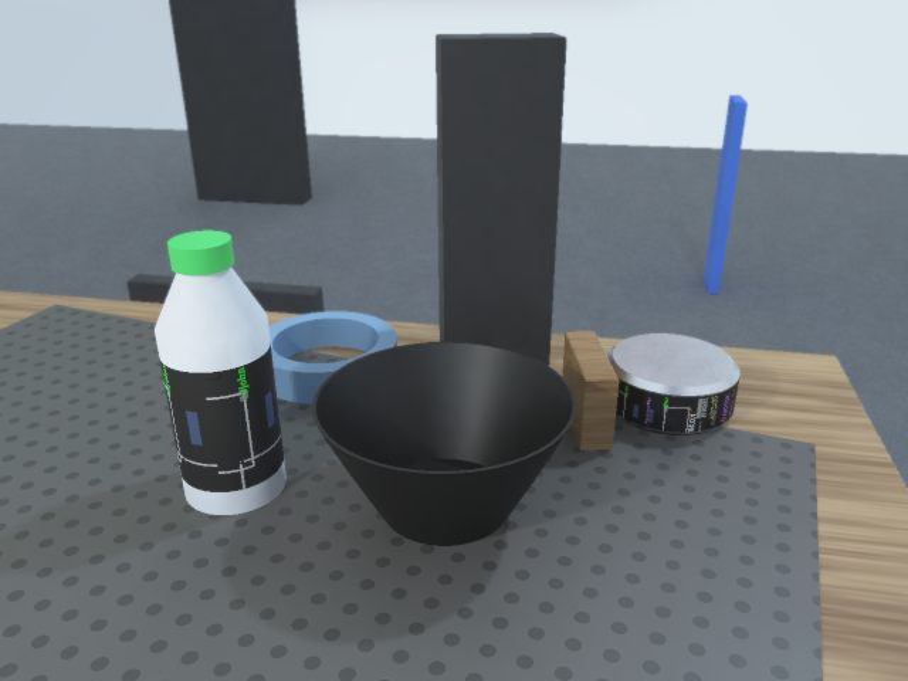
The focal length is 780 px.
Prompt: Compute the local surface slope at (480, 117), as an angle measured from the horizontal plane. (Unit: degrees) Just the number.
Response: 90

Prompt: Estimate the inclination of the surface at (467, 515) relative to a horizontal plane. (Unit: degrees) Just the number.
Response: 64

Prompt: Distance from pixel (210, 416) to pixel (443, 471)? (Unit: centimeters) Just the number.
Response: 13.1

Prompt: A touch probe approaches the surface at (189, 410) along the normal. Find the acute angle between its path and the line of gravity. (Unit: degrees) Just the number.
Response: 90

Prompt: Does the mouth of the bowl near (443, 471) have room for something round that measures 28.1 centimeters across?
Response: No

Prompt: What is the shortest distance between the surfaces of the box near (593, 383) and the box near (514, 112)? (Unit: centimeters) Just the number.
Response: 4.7

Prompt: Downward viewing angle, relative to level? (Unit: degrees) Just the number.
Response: 25

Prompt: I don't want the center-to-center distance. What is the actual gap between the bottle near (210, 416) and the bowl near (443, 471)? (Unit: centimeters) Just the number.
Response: 2.6

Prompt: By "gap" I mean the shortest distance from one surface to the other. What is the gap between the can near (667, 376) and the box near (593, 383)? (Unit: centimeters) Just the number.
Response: 0.6

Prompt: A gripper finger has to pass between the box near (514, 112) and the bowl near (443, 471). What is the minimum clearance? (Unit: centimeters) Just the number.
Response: 9.0

